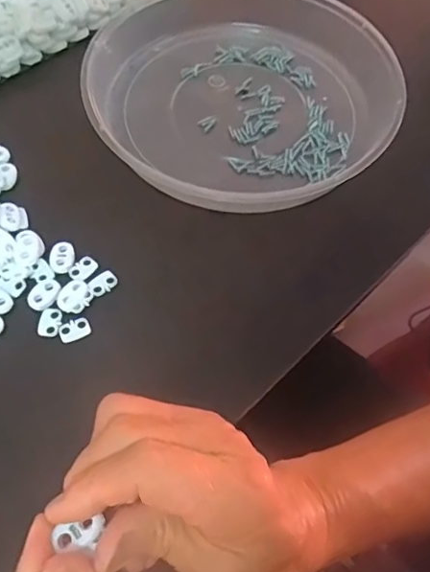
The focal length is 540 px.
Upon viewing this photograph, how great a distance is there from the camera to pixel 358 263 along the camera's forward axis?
404 millimetres

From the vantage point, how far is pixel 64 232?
36.3 centimetres

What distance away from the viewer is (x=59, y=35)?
445 millimetres

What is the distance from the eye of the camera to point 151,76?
1.456 ft

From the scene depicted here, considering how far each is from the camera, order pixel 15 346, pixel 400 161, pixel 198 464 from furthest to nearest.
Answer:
pixel 400 161
pixel 15 346
pixel 198 464

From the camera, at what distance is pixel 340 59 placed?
1.501 ft

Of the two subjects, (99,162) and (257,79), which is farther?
(257,79)

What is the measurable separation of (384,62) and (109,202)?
0.246 m

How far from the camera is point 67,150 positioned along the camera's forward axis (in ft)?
1.301

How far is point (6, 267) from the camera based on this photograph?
0.341m

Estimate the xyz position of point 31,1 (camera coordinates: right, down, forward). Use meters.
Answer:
(-0.149, -0.232, 0.435)

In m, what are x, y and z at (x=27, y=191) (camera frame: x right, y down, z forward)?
(-0.133, -0.067, 0.379)

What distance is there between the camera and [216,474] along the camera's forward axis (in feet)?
0.643

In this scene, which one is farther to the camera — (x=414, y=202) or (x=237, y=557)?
(x=414, y=202)

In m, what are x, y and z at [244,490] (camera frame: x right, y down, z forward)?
(0.011, 0.074, 0.194)

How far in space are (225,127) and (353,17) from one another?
0.476 ft

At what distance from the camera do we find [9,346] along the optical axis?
0.321 m

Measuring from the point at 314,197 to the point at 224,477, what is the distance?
23.0cm

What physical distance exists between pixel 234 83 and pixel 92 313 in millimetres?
235

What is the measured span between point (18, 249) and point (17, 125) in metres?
0.122

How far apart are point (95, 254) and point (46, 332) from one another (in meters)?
0.062

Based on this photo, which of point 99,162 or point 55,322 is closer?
point 55,322

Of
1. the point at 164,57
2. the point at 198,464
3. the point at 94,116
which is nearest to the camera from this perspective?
the point at 198,464
